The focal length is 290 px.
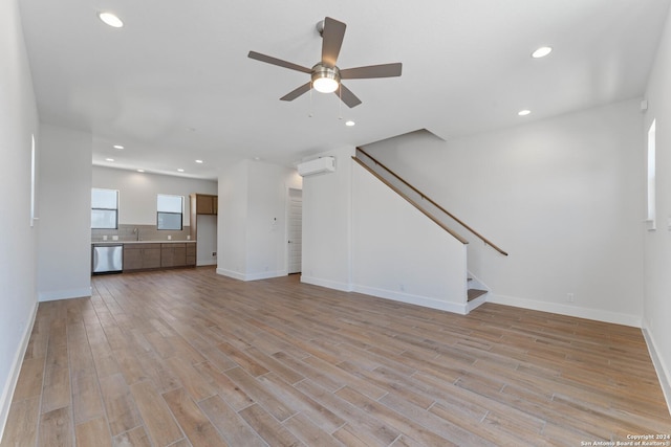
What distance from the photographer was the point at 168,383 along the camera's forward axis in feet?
7.22

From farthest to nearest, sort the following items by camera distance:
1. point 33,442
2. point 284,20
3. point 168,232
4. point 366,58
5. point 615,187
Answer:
point 168,232, point 615,187, point 366,58, point 284,20, point 33,442

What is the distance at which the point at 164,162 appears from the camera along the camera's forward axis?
23.6ft

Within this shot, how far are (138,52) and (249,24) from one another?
4.04 ft

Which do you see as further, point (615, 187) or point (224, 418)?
point (615, 187)

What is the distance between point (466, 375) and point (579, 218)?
10.1 ft

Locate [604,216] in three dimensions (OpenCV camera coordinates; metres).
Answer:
(3.55, -0.10, 3.77)

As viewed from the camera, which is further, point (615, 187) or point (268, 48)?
point (615, 187)

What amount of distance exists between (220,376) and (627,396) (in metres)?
3.06

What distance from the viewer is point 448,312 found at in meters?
4.18

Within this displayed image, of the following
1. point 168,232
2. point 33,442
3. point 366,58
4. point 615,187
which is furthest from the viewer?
point 168,232

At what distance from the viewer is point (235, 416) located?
72.2 inches

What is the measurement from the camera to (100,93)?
355 centimetres

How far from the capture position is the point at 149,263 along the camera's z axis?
8.12 metres

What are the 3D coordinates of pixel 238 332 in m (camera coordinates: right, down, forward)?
(-1.13, 1.27, 3.32)

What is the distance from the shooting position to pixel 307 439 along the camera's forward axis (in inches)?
64.5

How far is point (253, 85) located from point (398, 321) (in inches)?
135

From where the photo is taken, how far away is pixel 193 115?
4.21 meters

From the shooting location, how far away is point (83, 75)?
314 centimetres

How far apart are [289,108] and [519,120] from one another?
11.1 feet

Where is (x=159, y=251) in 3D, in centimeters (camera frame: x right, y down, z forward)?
(-510, 82, 830)

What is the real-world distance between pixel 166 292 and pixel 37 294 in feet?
5.60

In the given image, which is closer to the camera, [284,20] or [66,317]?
[284,20]
